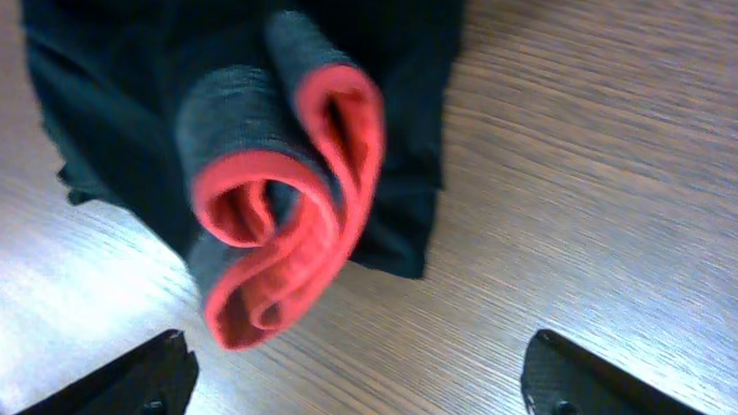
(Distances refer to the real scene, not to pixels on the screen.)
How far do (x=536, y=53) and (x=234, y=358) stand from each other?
260mm

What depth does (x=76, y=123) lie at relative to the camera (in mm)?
213

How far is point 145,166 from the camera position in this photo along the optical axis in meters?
0.219

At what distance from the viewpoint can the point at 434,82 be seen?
169mm

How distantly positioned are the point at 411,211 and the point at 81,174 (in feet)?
0.644

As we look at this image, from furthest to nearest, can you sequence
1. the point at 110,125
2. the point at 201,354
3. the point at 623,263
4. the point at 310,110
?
the point at 201,354, the point at 110,125, the point at 623,263, the point at 310,110

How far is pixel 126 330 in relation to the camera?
0.322 meters

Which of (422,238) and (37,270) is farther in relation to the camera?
(37,270)

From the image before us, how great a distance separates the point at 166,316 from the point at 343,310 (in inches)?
6.03

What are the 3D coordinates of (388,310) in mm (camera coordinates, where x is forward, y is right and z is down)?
(220, 10, 56)

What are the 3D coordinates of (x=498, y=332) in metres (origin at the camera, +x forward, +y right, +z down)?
(0.199, 0.063, 0.061)

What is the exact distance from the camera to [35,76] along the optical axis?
20.7cm

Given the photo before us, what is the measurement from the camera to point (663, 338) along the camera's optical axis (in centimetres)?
17.1

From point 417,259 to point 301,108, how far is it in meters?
0.099

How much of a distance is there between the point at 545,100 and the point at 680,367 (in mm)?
125

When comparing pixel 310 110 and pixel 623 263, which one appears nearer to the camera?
pixel 310 110

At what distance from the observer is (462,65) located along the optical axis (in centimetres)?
17.6

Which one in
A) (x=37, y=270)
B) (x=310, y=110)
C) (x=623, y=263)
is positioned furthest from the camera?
(x=37, y=270)

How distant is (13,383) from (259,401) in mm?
358

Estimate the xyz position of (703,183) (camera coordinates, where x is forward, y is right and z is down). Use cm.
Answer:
(15.3, 12.6, -0.9)

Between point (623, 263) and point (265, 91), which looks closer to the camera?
point (265, 91)

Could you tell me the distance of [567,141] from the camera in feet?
0.550

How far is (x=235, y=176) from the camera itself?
127 mm
